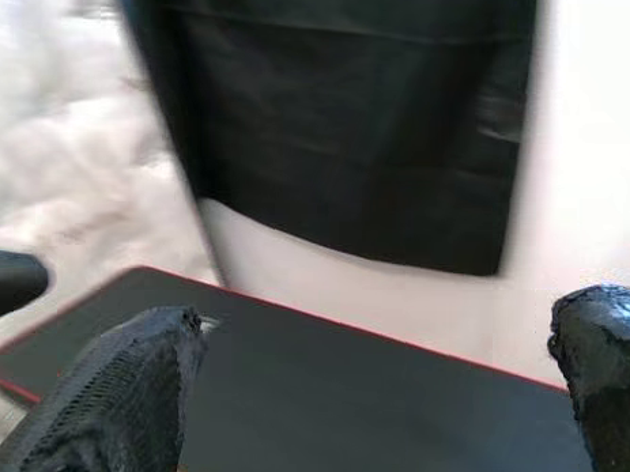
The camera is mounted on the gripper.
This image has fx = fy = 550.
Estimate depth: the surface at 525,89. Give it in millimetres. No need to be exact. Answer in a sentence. The surface at 525,89 sits 723 millimetres from the camera.
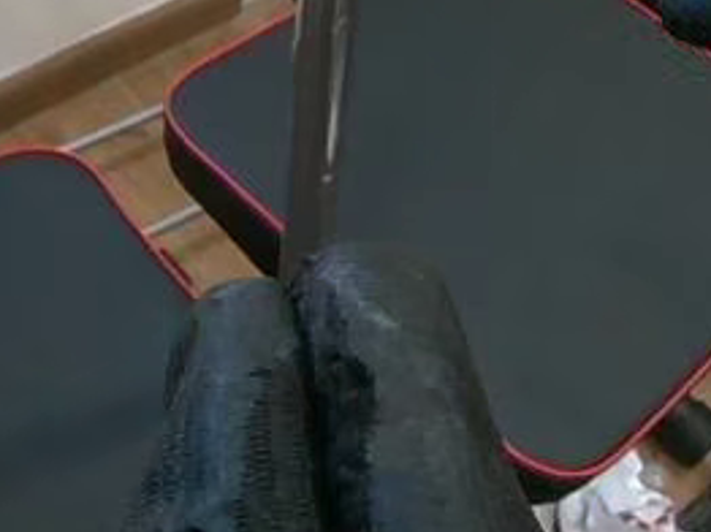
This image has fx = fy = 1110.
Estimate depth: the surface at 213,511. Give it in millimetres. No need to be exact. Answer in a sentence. The surface at 213,511 sits 71 millimetres from the camera.
